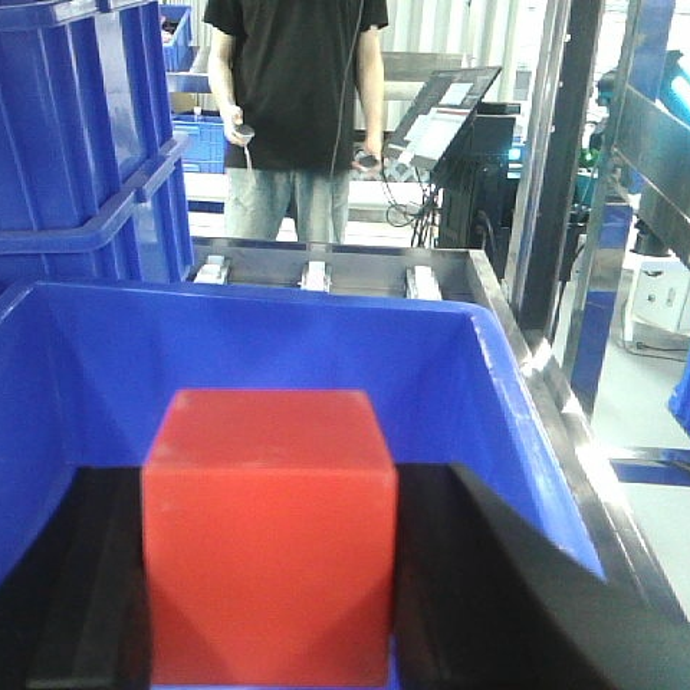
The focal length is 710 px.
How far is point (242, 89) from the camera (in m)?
2.210
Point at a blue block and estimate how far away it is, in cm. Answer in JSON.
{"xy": [63, 374], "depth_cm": 56.3}
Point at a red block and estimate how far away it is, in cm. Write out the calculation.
Position in the image: (272, 485)
Endpoints: (144, 537), (393, 537)
Size in the image = 393 - 144 = 249 px
Actual size ≈ 3.5 cm
Distance = focal length · actual size / size in the image = 710 · 3.5 / 249 = 10.0 cm
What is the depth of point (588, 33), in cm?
75.4
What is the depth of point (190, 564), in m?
0.099
